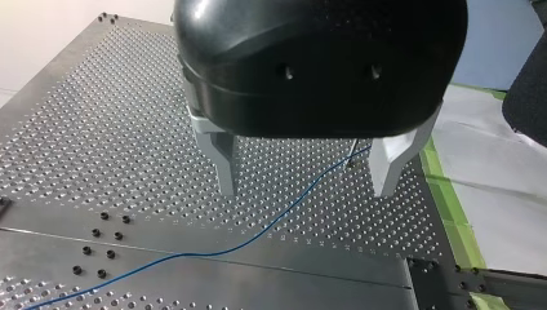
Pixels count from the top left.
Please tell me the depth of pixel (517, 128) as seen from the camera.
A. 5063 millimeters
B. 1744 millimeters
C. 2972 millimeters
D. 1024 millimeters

D

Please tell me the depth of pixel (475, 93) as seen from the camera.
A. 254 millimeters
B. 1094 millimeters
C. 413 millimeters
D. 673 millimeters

B

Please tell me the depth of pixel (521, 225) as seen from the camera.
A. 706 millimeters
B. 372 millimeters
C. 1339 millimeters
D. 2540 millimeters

A

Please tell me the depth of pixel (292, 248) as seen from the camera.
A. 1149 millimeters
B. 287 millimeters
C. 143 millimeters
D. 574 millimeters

D

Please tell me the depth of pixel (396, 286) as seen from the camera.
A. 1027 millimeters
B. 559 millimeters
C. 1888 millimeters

B

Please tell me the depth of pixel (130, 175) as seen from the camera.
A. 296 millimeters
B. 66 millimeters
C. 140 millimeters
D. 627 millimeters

D

